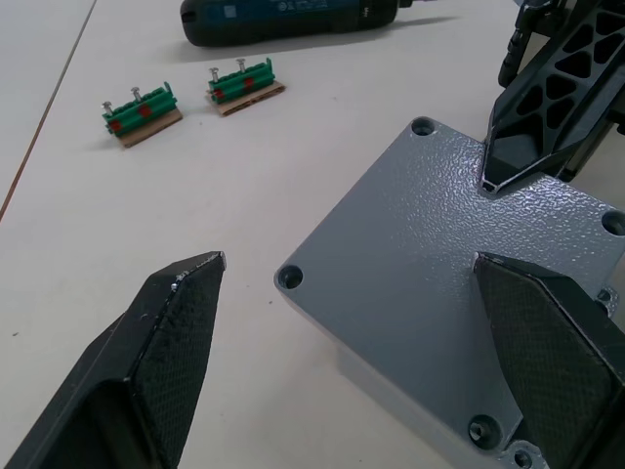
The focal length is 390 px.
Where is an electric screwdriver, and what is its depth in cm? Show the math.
Pixel: (211, 21)
Opposite edges: (183, 22), (389, 22)
Span in the image = 389 - 183 = 206 px
Physical span: about 16.2 cm
Depth = focal length * physical span / span in the image = 390 * 16.2 / 206 = 30.7 cm
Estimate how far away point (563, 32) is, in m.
0.121
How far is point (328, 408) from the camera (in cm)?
15.1
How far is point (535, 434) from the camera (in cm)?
7.2
